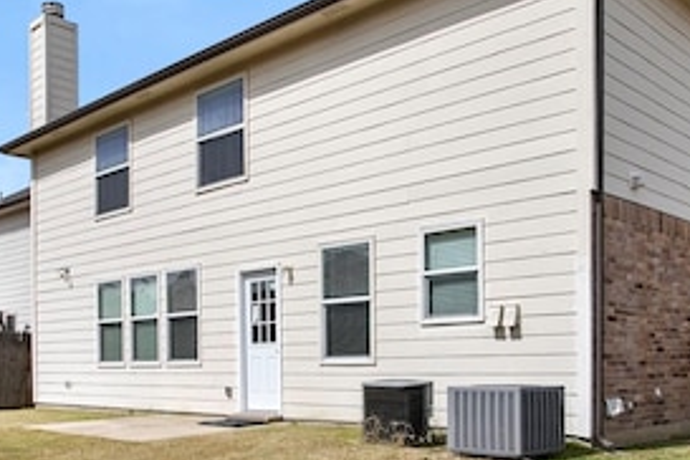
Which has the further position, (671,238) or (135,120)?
(135,120)

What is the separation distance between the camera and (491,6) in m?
9.10

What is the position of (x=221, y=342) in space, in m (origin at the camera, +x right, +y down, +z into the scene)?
(-1.80, 1.65, 11.60)

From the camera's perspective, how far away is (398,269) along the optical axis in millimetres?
9555

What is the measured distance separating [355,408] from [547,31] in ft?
15.5

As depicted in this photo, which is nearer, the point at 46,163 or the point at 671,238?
the point at 671,238

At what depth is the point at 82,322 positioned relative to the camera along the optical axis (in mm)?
14437

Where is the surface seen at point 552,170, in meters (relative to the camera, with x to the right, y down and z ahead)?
(2.07, -0.57, 8.34)

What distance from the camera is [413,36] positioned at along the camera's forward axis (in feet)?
32.2

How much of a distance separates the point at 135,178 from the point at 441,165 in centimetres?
616

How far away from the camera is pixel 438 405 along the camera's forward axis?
8.86 meters

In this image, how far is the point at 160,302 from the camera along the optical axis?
12696 millimetres

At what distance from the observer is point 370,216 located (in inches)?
389

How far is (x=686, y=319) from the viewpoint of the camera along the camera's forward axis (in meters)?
9.50

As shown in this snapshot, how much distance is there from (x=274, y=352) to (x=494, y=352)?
11.5 ft

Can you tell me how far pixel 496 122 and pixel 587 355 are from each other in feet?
8.78

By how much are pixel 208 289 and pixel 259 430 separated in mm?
3113

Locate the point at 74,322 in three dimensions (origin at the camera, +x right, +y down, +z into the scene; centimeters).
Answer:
(-497, 171, 1463)

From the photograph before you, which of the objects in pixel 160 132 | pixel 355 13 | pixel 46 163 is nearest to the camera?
pixel 355 13

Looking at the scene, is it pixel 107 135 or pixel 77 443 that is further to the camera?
pixel 107 135

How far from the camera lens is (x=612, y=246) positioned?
824 centimetres

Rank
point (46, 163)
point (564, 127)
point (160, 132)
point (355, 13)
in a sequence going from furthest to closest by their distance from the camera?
point (46, 163), point (160, 132), point (355, 13), point (564, 127)

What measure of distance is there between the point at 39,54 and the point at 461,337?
37.8ft
